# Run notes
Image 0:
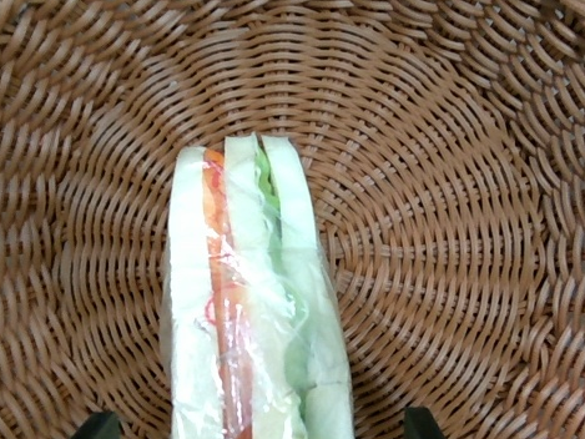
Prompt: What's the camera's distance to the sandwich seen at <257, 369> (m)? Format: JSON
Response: {"value_m": 0.125}

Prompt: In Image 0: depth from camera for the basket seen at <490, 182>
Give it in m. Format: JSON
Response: {"value_m": 0.208}

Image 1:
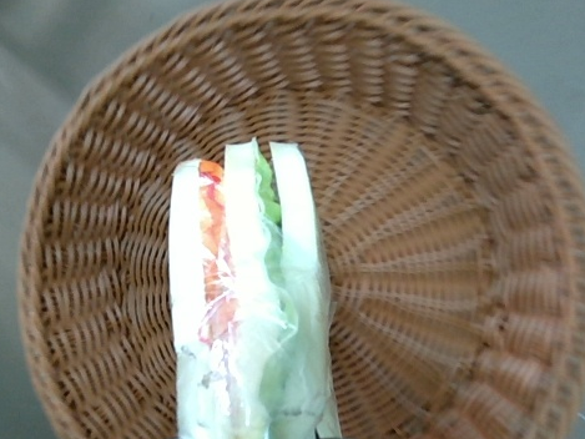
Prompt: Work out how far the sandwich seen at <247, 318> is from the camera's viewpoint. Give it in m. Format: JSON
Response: {"value_m": 0.128}

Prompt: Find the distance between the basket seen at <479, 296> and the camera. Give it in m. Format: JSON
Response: {"value_m": 0.261}

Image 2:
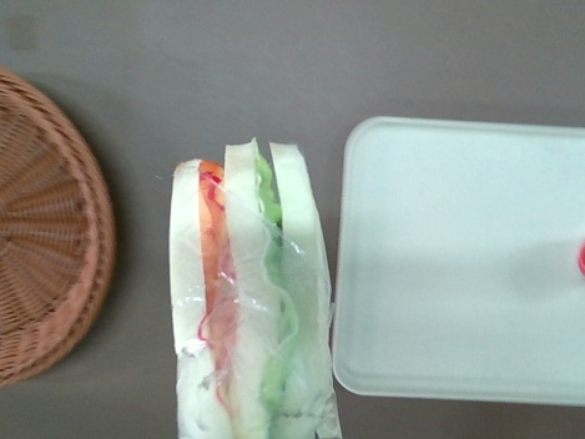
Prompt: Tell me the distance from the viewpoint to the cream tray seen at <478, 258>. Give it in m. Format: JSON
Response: {"value_m": 0.455}

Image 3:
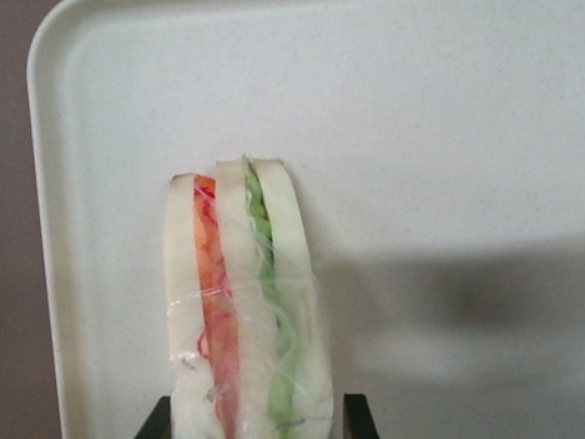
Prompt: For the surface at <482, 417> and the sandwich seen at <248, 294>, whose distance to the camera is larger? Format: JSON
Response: {"value": "surface at <482, 417>"}

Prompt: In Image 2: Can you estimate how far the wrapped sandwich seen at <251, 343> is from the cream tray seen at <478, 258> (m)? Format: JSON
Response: {"value_m": 0.381}

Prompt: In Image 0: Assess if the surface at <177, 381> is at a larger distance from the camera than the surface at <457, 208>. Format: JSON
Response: {"value": false}

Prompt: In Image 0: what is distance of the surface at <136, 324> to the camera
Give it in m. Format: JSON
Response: {"value_m": 0.217}

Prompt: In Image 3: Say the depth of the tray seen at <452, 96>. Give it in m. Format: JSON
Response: {"value_m": 0.186}

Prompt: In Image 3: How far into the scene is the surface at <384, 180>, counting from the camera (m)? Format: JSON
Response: {"value_m": 0.192}

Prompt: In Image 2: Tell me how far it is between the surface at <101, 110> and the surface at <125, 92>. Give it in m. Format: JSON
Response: {"value_m": 0.027}

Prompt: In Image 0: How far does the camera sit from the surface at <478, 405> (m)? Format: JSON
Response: {"value_m": 0.207}

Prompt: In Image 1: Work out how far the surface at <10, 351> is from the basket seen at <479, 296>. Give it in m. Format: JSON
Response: {"value_m": 0.302}

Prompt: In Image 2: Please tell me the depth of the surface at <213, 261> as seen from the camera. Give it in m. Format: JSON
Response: {"value_m": 0.142}

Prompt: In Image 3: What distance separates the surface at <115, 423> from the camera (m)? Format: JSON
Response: {"value_m": 0.216}

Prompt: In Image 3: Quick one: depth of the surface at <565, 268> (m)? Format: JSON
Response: {"value_m": 0.183}

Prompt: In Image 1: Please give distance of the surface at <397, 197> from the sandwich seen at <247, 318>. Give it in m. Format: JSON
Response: {"value_m": 0.164}

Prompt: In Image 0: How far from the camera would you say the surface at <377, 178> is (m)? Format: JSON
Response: {"value_m": 0.212}

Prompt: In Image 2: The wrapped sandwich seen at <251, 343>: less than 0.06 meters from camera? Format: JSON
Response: {"value": false}

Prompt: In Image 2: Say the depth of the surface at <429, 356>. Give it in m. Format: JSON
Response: {"value_m": 0.467}

